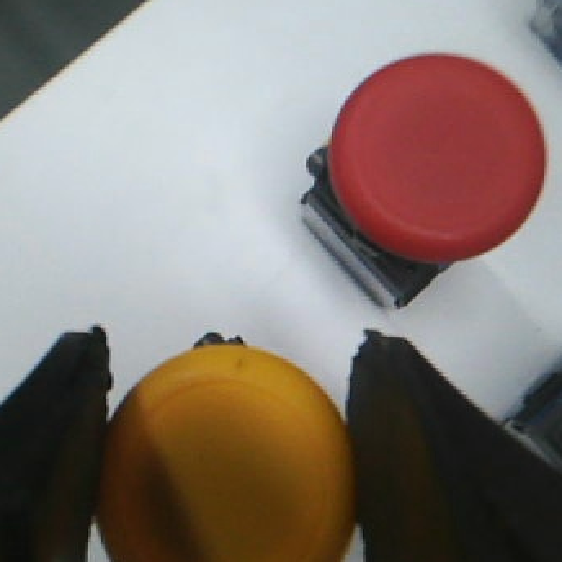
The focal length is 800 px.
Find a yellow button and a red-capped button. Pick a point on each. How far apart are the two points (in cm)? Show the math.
Yellow button: pixel (224, 515), depth ≈ 10.4 cm
Red-capped button: pixel (443, 205), depth ≈ 16.8 cm
Offset across the image ≈ 6.1 cm
Depth offset = 16.8 − 10.4 = 6.4 cm
Distance = √(offset across the image² + depth offset²) = √(6.1² + 6.4²) = 8.8 cm
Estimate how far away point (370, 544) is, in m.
0.110
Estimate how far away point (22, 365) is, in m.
0.234
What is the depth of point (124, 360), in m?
0.232
